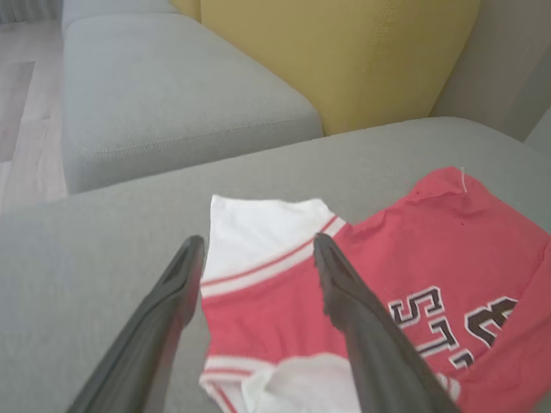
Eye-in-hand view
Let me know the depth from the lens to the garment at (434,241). Estimated at 12 inches.
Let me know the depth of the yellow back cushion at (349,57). Estimated at 24 inches.
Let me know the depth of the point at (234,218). Estimated at 12 inches.
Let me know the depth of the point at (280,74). Estimated at 33 inches.
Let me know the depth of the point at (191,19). Estimated at 48 inches.
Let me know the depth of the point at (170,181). Estimated at 15 inches.
